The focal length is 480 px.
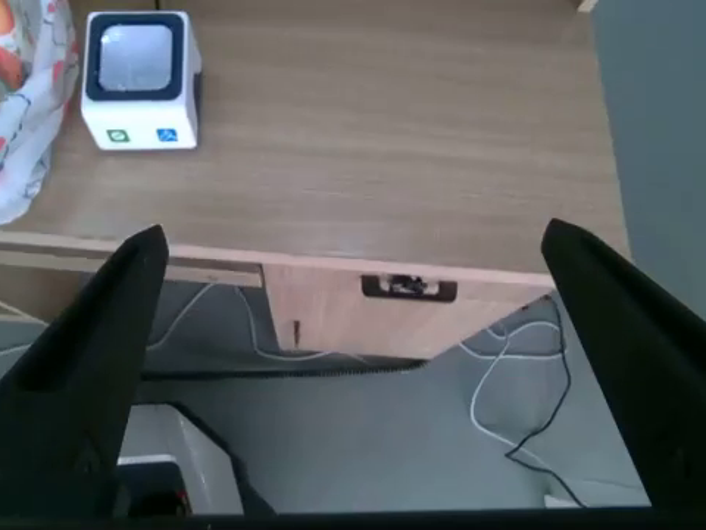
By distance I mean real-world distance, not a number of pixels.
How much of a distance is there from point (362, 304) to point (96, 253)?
1.068 feet

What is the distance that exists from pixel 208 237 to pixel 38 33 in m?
0.233

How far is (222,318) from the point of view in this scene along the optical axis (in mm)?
1091

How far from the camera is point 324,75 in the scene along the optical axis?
1.652 ft

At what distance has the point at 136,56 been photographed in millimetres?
411

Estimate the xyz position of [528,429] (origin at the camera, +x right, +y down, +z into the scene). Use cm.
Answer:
(39.8, 37.5, 112.9)

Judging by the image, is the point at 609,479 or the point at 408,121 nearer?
the point at 408,121

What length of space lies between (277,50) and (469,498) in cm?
97.6

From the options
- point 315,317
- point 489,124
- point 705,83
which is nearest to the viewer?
point 489,124

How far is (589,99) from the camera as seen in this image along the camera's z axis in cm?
54.0

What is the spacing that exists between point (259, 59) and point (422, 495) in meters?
0.931

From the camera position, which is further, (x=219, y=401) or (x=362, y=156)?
(x=219, y=401)

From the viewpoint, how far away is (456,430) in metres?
1.106

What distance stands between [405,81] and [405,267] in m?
0.208

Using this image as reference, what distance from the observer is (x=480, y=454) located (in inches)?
43.03

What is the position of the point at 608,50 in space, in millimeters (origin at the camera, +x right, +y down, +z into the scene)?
(812, -687, 1593)

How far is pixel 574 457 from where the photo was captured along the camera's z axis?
3.666 feet

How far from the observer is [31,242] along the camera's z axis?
1.364ft

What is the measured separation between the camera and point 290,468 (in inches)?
40.37

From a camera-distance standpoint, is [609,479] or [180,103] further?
[609,479]

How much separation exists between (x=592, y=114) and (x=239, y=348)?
32.47 inches

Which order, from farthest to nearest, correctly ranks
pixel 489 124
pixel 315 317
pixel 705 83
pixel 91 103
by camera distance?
pixel 705 83
pixel 315 317
pixel 489 124
pixel 91 103

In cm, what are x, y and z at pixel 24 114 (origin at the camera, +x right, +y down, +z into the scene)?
(-27.0, -12.4, 36.8)
